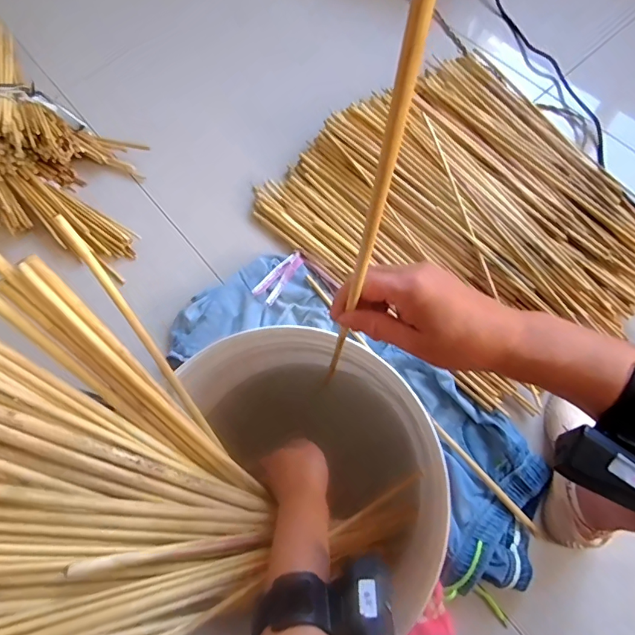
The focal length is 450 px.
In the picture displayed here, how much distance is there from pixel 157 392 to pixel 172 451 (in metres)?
0.063

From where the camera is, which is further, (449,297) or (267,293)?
(267,293)

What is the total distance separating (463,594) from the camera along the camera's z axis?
700 mm

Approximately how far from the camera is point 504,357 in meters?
0.303

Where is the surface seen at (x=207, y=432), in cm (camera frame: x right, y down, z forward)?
(-11.2, 11.6, 47.2)

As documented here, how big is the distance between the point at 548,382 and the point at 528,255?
0.544m

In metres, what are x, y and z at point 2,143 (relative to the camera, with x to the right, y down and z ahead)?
(-0.633, -0.351, 0.894)

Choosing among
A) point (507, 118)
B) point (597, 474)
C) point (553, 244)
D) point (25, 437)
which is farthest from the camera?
point (507, 118)

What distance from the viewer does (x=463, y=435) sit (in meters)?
0.763

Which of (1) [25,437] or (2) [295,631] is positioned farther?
(1) [25,437]

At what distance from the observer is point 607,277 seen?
787mm

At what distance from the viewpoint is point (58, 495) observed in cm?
38.1

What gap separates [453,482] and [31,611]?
568 millimetres

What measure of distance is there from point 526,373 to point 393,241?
0.572 m

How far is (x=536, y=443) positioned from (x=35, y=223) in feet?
3.441

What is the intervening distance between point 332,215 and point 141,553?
2.153ft

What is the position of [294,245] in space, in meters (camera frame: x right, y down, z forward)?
(-0.045, -0.144, 0.890)

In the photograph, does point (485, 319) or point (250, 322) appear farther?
point (250, 322)

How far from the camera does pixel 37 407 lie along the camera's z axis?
0.382 meters

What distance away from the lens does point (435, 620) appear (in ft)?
2.259

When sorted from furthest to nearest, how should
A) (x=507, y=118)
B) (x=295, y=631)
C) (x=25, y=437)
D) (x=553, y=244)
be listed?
(x=507, y=118), (x=553, y=244), (x=25, y=437), (x=295, y=631)

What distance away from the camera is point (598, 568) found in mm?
688

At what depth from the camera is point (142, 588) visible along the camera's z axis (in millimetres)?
395
